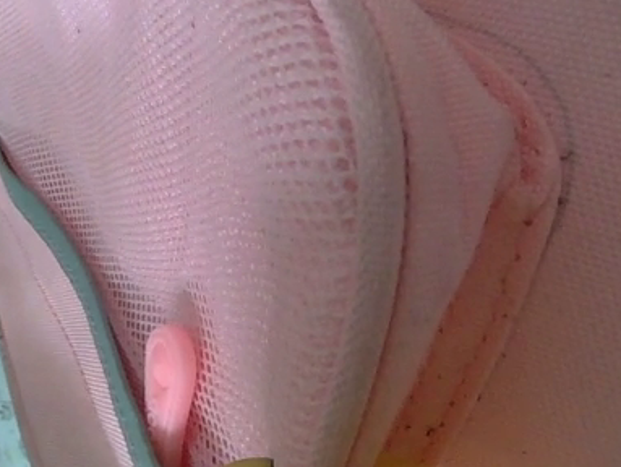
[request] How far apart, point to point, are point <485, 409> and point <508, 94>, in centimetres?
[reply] 5 cm.
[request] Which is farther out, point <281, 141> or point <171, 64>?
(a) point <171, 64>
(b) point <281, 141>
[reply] (a) point <171, 64>
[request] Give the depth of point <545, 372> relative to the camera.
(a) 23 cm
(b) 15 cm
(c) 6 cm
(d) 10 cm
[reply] (d) 10 cm
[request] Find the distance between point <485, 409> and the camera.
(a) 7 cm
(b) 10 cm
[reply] (b) 10 cm
